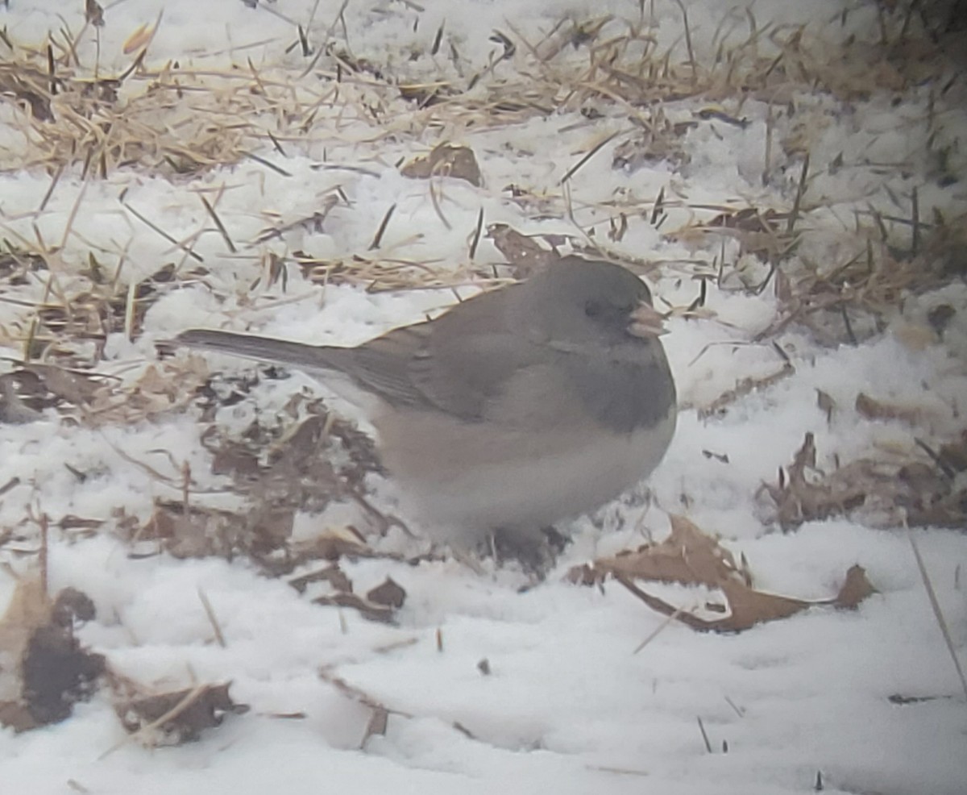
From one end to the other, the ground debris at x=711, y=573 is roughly 7.9 cm.
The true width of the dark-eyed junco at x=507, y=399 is 7.1 cm.
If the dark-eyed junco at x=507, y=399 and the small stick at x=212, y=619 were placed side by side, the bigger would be the dark-eyed junco.
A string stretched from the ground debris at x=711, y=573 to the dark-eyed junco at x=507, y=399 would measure 7.5 cm.
